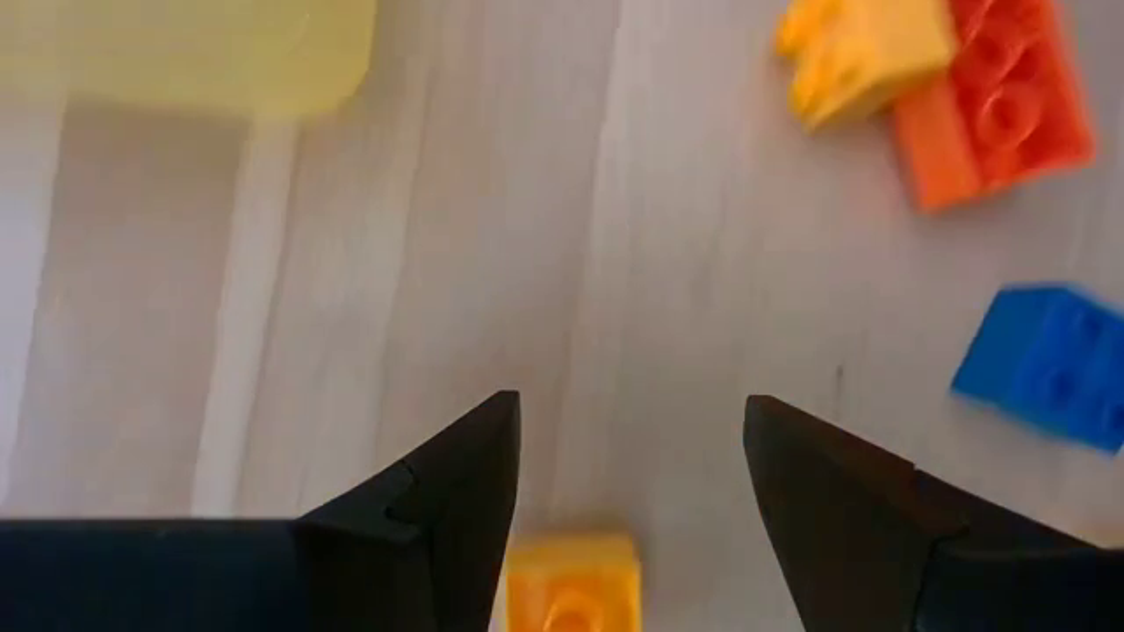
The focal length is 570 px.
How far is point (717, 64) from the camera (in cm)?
15.4
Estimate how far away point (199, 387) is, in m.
0.151
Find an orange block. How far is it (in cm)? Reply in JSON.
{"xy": [987, 95], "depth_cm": 13.4}
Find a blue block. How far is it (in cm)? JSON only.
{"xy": [1054, 362], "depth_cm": 13.6}
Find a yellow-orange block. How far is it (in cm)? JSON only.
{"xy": [575, 580], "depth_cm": 13.3}
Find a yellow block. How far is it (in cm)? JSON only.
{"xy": [864, 55], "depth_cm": 12.6}
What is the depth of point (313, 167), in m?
0.152
